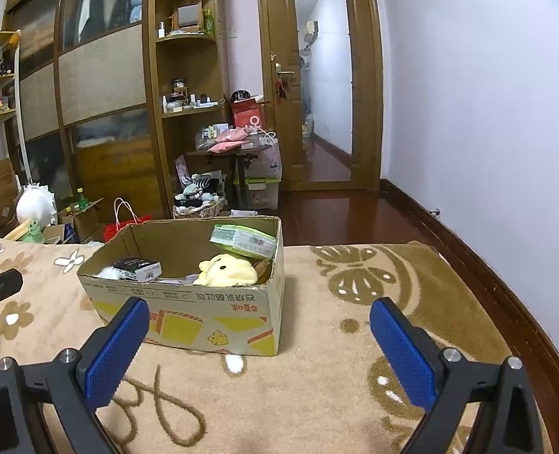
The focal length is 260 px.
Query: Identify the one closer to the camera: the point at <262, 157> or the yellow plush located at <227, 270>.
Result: The yellow plush located at <227, 270>
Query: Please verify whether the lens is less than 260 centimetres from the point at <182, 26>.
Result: Yes
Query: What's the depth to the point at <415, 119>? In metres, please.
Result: About 1.481 metres
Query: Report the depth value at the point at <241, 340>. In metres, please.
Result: About 0.267 metres
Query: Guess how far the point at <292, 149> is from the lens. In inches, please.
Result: About 76.9 inches
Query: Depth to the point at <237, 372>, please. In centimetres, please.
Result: About 25.9 centimetres
